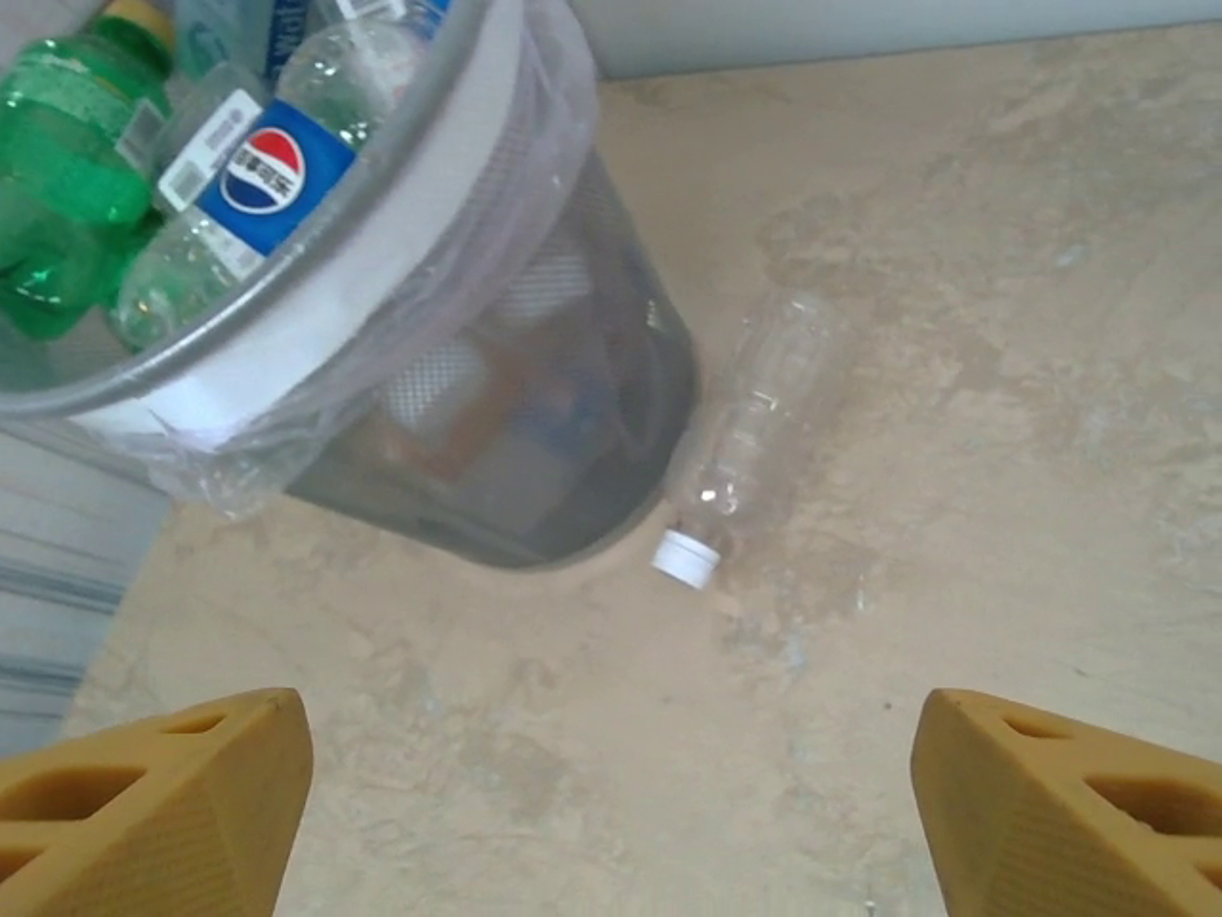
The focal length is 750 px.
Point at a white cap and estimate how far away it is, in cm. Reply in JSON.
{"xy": [680, 558], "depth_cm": 37.6}
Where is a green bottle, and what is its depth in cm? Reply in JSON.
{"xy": [83, 96], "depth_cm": 28.9}
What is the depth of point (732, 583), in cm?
40.7
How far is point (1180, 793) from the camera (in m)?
0.07
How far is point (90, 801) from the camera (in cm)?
7.2
